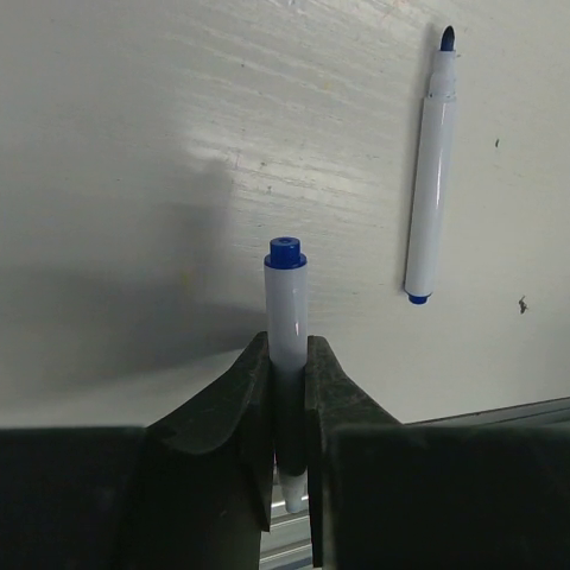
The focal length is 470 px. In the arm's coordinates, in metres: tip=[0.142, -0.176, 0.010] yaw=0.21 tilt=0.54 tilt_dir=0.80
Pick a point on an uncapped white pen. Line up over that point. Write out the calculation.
Uncapped white pen: at (428, 177)
Spot straight below the gripper: (284, 330)
Error right in the picture ~ 0.048 m
Error up in the picture ~ 0.046 m
Picture right, in the arm's axes = (cos(yaw), sin(yaw)) = (cos(0.21), sin(0.21)) = (0.978, 0.208)
Picture up, in the arm's axes = (-sin(yaw), cos(yaw)) = (-0.208, 0.978)
Move = error right * picture right + error up * picture up = 0.048 * (0.978, 0.208) + 0.046 * (-0.208, 0.978) = (0.037, 0.055) m
Goal = tip + move = (0.142, -0.176) + (0.037, 0.055) = (0.179, -0.121) m
Length of the move = sqrt(0.037**2 + 0.055**2) = 0.066 m
Lined up before moving (within 0.02 m)? 0.066 >= 0.02, so no
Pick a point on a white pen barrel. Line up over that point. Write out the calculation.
White pen barrel: at (285, 298)
Spot straight below the gripper: (284, 330)
Error right in the picture ~ -0.012 m
Error up in the picture ~ 0.036 m
Picture right, in the arm's axes = (cos(yaw), sin(yaw)) = (cos(0.21), sin(0.21)) = (0.978, 0.208)
Picture up, in the arm's axes = (-sin(yaw), cos(yaw)) = (-0.208, 0.978)
Move = error right * picture right + error up * picture up = -0.012 * (0.978, 0.208) + 0.036 * (-0.208, 0.978) = (-0.019, 0.033) m
Goal = tip + move = (0.142, -0.176) + (-0.019, 0.033) = (0.123, -0.143) m
Length of the move = sqrt((-0.019)**2 + 0.033**2) = 0.038 m
Lined up before moving (within 0.02 m)? 0.038 >= 0.02, so no
